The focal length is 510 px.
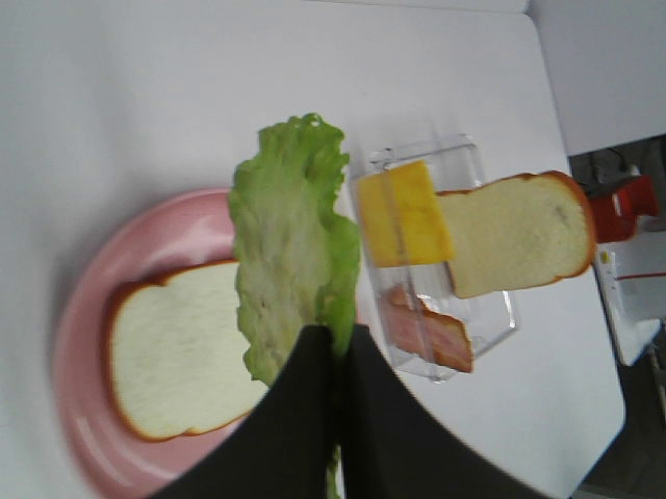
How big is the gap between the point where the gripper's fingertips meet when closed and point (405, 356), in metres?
0.336

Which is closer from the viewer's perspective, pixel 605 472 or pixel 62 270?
pixel 62 270

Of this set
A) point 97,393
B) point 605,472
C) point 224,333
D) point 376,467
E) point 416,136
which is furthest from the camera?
point 605,472

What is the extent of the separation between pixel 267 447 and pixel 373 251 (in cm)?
37.5

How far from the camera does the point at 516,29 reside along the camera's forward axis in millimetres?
673

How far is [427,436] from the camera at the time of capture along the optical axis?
74 millimetres

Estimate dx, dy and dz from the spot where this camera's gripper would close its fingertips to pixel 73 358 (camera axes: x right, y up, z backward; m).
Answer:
(-0.140, -0.040, -0.161)

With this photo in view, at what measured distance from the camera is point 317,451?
0.071 m

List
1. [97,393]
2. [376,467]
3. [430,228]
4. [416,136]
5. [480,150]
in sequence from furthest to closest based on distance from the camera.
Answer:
[480,150] > [416,136] > [430,228] > [97,393] > [376,467]

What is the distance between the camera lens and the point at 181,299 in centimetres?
31.3

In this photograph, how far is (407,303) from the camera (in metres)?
0.421

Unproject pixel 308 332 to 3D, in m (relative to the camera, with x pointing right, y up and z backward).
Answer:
(-0.005, -0.023, -0.112)

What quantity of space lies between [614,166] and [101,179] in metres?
2.658

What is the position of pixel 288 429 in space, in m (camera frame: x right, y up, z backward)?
(-0.006, -0.030, -0.076)

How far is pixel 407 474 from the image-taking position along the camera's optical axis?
0.208 ft

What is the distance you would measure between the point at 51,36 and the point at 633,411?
299.4 centimetres

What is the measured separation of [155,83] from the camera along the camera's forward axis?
34.9cm

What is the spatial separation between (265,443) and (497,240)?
16.79 inches

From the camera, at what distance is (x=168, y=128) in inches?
13.79

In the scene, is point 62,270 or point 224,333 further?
point 224,333

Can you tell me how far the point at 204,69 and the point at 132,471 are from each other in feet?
0.878

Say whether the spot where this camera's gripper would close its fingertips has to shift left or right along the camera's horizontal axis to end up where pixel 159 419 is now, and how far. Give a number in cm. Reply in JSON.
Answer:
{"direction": "left", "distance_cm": 9.8}

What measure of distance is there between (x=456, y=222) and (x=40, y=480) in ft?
1.230

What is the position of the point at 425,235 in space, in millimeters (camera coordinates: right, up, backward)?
(72, -7, -392)

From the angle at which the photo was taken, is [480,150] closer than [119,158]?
No

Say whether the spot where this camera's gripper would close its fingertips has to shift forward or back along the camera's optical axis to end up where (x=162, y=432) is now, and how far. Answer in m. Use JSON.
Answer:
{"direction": "forward", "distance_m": 0.176}

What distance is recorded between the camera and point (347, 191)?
1.467 feet
